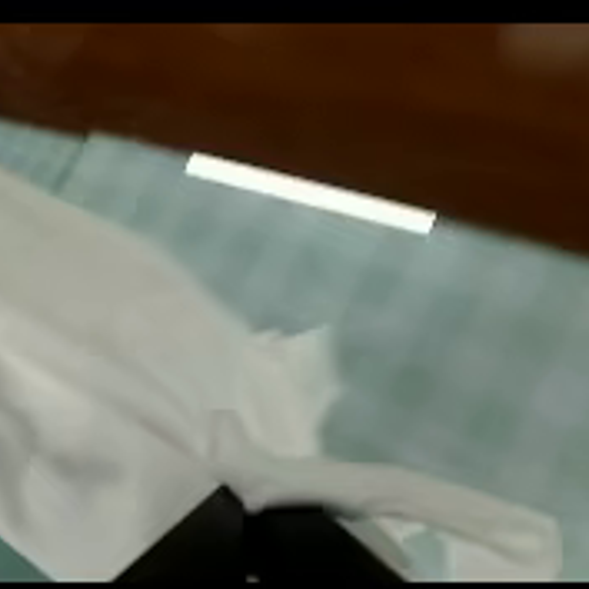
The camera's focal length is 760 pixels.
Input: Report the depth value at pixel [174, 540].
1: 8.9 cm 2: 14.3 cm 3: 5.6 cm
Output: 2
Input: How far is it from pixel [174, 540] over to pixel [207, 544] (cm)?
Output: 0.7 cm.
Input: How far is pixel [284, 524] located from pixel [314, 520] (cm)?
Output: 0.7 cm.
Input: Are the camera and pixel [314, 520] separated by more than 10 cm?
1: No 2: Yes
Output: 2
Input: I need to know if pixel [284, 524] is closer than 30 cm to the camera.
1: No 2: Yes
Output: 2
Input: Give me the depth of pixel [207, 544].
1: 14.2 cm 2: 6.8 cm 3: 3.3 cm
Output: 1
